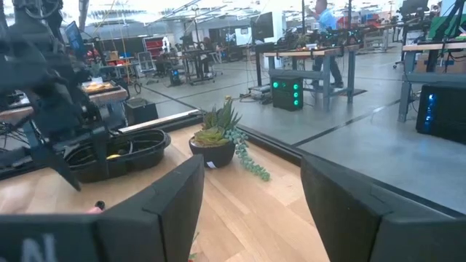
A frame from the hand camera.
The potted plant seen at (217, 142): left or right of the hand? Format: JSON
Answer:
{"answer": "left"}
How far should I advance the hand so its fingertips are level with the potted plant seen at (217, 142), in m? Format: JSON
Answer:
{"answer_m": 0.348}
